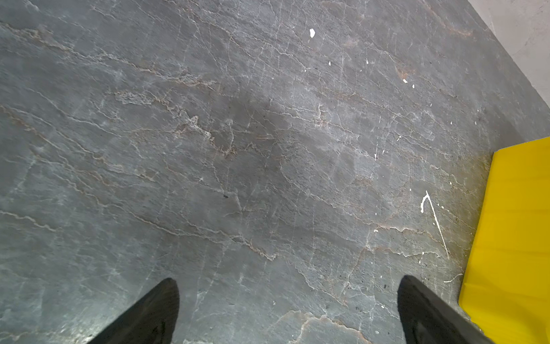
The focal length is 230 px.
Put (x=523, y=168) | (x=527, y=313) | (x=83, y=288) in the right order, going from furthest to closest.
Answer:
(x=523, y=168) > (x=527, y=313) > (x=83, y=288)

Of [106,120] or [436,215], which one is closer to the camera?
[106,120]

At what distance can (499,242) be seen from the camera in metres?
0.218

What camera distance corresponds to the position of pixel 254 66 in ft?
0.645

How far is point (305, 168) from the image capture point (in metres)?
0.194

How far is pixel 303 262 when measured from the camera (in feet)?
0.577

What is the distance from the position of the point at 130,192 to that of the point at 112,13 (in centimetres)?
12.2

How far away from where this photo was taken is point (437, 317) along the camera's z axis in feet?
0.225

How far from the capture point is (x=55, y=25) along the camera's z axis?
0.504ft

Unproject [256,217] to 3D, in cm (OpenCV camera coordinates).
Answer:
(-1.3, 3.2, 17.1)

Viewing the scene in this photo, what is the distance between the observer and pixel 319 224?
18.7cm

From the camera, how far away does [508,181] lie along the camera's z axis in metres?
0.248

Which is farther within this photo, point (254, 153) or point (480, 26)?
point (480, 26)

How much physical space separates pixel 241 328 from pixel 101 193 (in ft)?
0.389

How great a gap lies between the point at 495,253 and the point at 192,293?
0.283 m

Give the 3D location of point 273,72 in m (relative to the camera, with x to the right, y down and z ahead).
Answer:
(-0.001, -0.083, 0.202)

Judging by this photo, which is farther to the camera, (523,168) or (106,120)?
(523,168)

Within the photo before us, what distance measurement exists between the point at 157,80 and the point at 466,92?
1.276 ft

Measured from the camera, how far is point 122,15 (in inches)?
6.64

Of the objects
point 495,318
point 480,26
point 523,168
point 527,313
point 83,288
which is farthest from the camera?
point 480,26

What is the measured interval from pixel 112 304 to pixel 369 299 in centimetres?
18.3

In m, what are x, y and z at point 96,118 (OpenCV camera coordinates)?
(-0.113, -0.032, 0.151)

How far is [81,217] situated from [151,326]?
9.3cm
